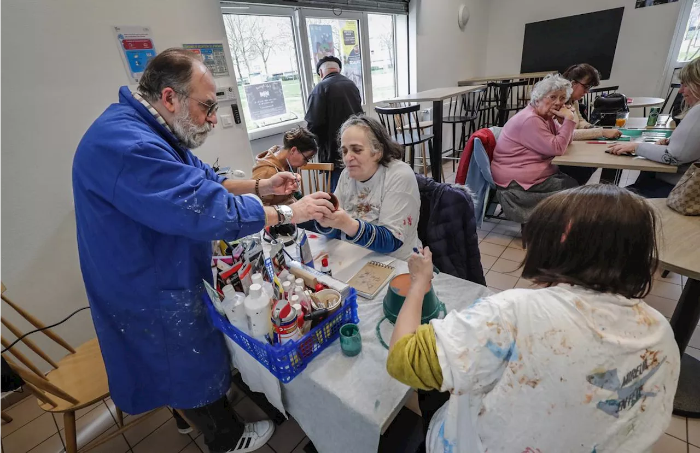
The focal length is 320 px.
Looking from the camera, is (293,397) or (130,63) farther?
(130,63)

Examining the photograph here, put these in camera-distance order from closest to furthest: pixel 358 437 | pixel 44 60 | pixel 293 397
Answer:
1. pixel 358 437
2. pixel 293 397
3. pixel 44 60

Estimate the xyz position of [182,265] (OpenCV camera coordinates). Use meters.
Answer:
(-0.54, 0.13, 1.04)

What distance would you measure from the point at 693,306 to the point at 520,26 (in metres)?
6.30

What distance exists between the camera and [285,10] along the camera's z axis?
10.6 ft

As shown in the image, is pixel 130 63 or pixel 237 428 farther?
pixel 130 63

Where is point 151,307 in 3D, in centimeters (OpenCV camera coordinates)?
(-65, 26, 104)

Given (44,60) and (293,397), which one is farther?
(44,60)

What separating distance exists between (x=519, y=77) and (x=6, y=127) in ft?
21.6

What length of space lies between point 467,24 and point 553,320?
656 centimetres

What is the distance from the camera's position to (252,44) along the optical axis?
3.17 m

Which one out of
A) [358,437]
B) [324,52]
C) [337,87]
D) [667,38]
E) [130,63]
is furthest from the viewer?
[667,38]

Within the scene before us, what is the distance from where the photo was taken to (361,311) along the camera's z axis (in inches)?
42.8

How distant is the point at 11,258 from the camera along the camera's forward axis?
1.74 m

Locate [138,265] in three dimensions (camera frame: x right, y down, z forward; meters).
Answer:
(-0.65, 0.12, 0.99)

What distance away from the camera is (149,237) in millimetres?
983

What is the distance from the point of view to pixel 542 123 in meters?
2.53

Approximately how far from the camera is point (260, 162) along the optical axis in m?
2.28

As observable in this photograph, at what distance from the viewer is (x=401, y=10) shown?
4473 mm

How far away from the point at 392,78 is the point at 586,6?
355 centimetres

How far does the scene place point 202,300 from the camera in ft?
3.65

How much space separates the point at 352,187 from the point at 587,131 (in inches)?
100

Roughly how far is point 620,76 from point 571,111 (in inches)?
165
